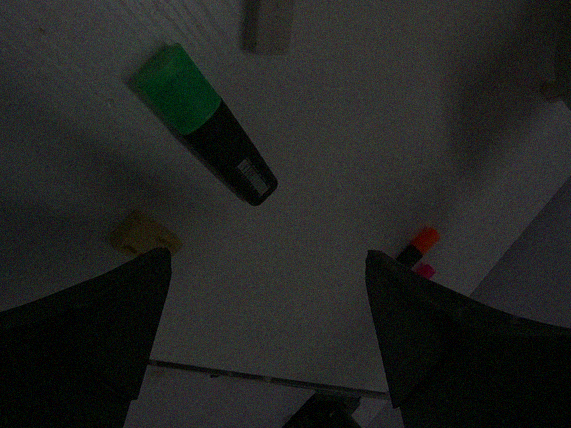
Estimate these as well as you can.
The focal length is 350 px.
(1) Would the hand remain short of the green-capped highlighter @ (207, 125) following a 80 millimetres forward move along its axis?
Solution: No
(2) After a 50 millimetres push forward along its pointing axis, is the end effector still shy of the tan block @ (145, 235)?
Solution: No
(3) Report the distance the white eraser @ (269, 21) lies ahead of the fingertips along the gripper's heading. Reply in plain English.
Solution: The approach depth from the fingertips to the white eraser @ (269, 21) is about 97 millimetres.
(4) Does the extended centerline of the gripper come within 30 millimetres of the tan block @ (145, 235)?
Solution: No
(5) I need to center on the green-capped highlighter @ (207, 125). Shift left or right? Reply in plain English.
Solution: The green-capped highlighter @ (207, 125) lies to the gripper's left.
